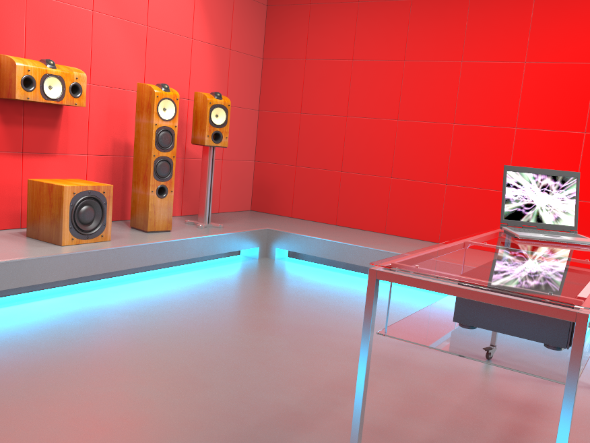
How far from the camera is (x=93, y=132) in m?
4.37

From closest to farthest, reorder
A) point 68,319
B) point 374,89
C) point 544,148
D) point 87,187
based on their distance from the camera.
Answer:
point 68,319, point 87,187, point 544,148, point 374,89

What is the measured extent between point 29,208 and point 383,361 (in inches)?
92.5

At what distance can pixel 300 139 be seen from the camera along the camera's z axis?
571 centimetres

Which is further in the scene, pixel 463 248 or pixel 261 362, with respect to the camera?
pixel 261 362

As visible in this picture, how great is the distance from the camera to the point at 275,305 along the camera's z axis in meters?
3.63

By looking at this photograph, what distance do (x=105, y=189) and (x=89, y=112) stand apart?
85 cm

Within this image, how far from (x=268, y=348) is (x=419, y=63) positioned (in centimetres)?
312

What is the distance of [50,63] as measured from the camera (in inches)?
149

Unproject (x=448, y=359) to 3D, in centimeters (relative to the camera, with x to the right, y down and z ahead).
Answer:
(76, 68, 293)

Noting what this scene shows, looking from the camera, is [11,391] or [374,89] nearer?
[11,391]

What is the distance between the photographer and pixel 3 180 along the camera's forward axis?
386 centimetres

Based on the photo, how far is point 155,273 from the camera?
4152 millimetres

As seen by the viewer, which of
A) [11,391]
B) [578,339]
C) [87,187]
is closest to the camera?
[578,339]

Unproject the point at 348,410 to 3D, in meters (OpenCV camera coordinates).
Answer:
(0.20, 0.72, 2.27)

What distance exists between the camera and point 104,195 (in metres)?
3.77

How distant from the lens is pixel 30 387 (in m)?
2.24

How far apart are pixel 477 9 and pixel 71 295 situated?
12.1 ft

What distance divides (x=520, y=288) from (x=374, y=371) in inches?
52.9

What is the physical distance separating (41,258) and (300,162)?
295 cm

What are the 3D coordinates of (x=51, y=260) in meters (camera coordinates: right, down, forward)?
(-1.34, 0.22, 3.31)

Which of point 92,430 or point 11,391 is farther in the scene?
point 11,391

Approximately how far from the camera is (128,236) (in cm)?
408
